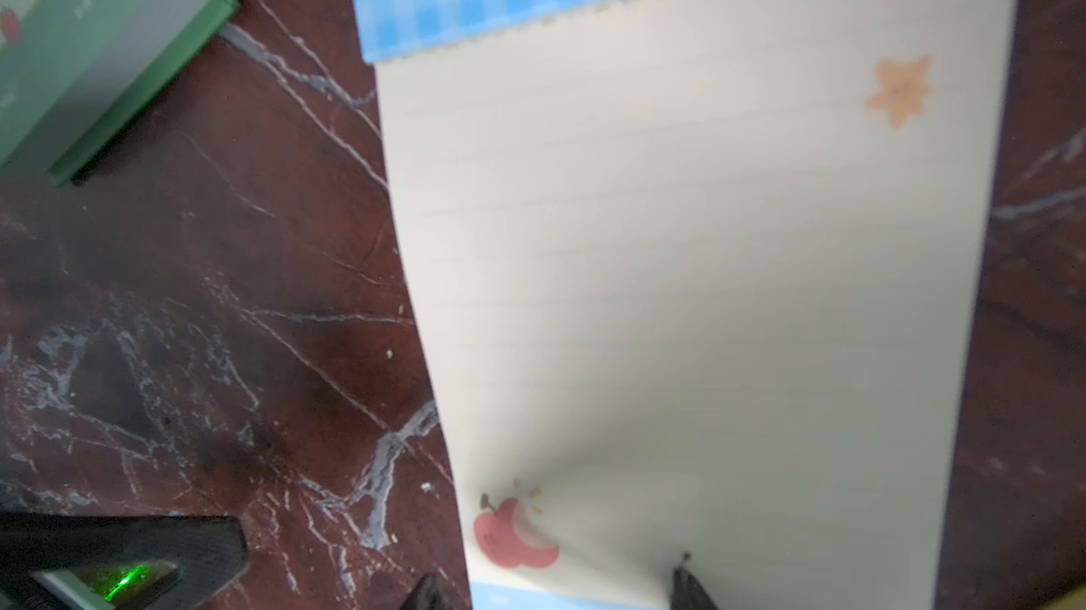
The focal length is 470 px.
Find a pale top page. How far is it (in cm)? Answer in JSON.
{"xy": [691, 171], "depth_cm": 7.3}
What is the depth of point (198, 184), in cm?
12.6
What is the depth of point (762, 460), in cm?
8.2
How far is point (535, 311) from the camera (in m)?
0.088
